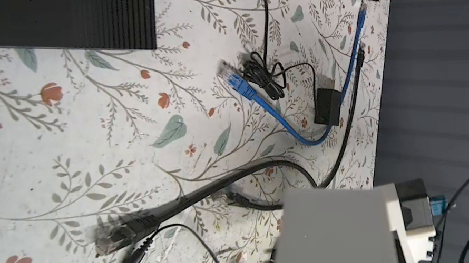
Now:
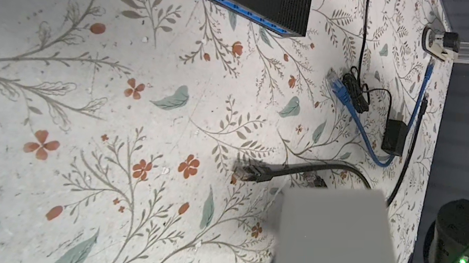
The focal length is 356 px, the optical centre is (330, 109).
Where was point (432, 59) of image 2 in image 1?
[363, 3]
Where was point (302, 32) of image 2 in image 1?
[149, 42]
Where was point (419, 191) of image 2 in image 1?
[369, 143]
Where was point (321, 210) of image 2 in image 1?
moved
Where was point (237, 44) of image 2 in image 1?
[50, 87]
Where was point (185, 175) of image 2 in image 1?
out of view
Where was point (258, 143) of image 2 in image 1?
[129, 193]
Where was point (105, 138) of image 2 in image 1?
out of view
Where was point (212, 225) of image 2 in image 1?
out of view
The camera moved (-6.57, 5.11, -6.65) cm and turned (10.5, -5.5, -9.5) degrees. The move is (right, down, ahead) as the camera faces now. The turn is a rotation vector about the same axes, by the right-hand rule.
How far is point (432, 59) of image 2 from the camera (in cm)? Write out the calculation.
In image 1: (363, 3)
Lens distortion: small, but non-square pixels can throw off triangulation
Depth by eye ≈ 72.7 cm
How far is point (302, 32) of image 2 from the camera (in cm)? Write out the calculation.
In image 1: (149, 42)
Lens distortion: small, but non-square pixels can throw off triangulation
Depth by eye ≈ 31.3 cm
